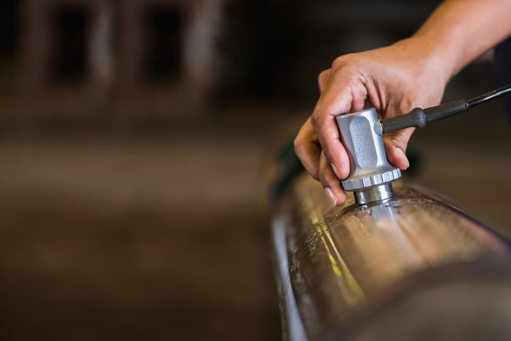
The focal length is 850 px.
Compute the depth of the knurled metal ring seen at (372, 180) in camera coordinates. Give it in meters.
0.57 meters
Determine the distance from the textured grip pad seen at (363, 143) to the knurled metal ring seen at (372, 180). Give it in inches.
1 inch
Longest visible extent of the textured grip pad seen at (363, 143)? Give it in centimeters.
4 centimeters
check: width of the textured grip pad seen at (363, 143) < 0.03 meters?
yes
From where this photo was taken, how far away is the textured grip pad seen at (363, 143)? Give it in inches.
23 inches
